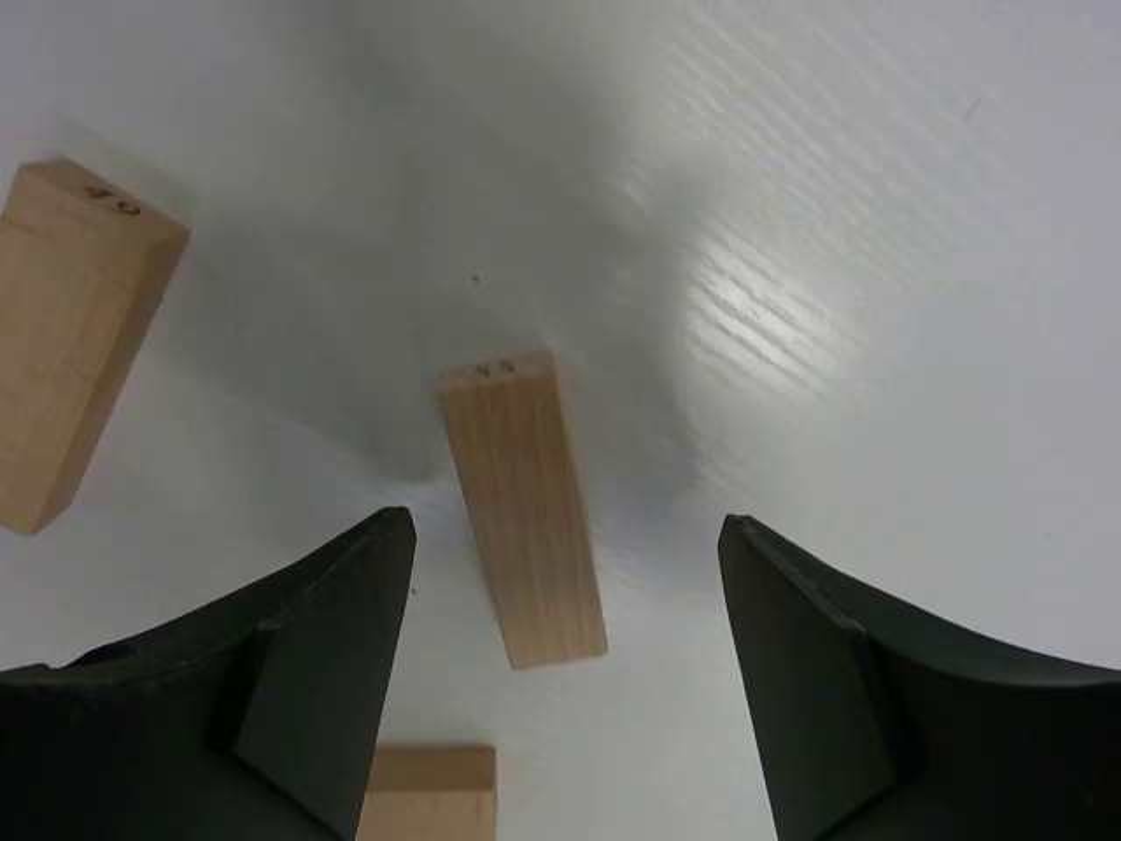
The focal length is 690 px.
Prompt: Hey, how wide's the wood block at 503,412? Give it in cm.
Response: 2.5 centimetres

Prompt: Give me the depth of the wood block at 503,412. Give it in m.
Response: 0.142 metres

